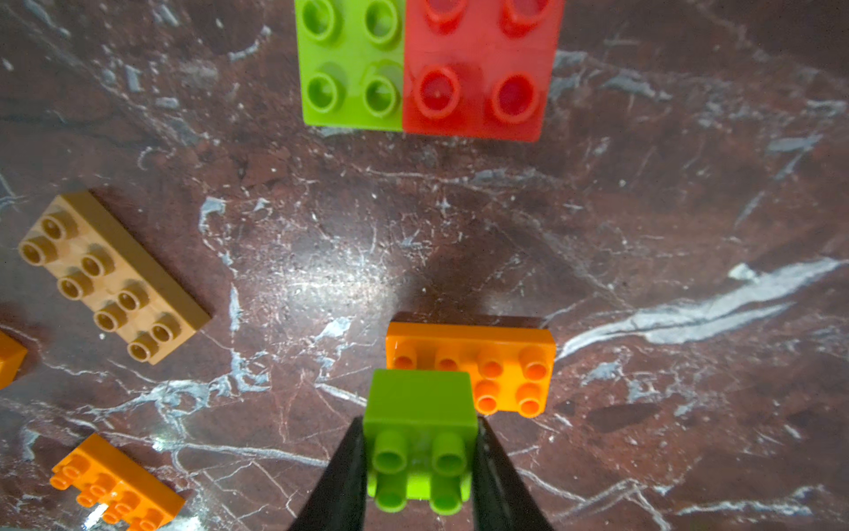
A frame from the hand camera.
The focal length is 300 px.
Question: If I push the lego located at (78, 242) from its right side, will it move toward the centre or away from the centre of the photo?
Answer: Away from the centre

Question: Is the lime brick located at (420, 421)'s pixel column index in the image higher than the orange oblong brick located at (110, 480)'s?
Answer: Yes

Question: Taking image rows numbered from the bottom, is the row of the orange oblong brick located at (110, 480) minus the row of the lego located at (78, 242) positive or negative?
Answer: Negative

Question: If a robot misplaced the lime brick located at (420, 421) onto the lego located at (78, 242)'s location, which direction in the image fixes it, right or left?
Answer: Right

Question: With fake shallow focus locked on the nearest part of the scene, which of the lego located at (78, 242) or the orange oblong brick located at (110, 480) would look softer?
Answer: The orange oblong brick

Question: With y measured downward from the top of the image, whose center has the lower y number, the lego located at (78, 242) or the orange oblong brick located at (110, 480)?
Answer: The lego

